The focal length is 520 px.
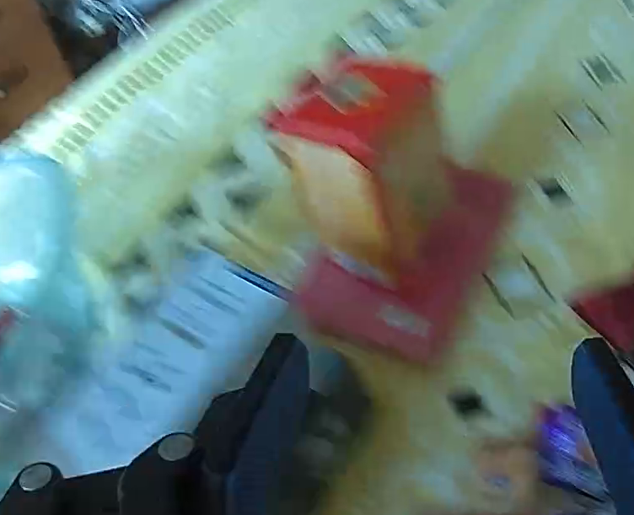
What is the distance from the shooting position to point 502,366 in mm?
313

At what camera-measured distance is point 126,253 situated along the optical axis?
0.479 meters

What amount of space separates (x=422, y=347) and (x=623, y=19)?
1.662 ft

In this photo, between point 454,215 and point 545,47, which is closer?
point 454,215

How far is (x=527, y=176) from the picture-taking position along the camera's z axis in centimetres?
40.3

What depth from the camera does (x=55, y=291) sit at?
0.313m

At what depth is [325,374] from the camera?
10.73 inches

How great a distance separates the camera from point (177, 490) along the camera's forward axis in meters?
0.078

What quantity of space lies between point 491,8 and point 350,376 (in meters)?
0.552

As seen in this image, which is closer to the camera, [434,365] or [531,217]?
[434,365]

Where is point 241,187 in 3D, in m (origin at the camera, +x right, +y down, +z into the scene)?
(-0.074, -0.066, 0.499)

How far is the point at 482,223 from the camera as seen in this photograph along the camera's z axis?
14.82 inches

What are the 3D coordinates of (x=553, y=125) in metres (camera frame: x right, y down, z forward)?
(0.216, -0.122, 0.432)

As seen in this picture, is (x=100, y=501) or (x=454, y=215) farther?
(x=454, y=215)

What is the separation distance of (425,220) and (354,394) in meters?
0.121

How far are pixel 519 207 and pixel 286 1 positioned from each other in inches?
23.06

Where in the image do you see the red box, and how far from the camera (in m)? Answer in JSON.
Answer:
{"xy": [374, 150], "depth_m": 0.260}

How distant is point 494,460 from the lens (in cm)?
27.6
